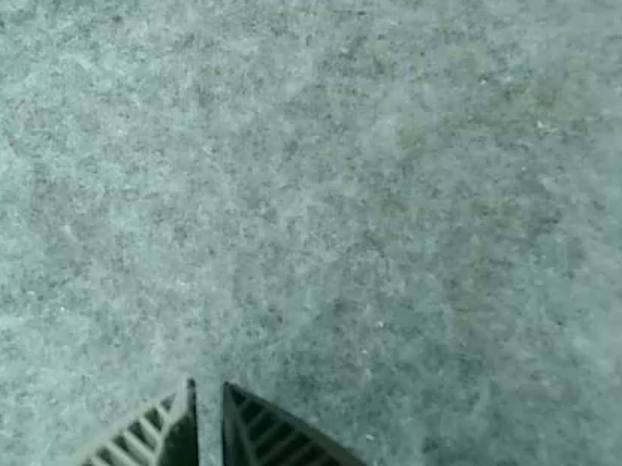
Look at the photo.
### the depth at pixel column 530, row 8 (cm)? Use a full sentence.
The camera is separated from pixel column 530, row 8 by 17.6 cm.

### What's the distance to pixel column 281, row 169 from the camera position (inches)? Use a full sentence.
The camera sees pixel column 281, row 169 at a depth of 6.3 in.

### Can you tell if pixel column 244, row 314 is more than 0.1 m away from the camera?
Yes

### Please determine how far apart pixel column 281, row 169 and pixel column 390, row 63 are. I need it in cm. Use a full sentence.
In the real scene, pixel column 281, row 169 and pixel column 390, row 63 are separated by 3.9 cm, point to point.

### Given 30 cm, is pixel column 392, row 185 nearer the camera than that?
Yes

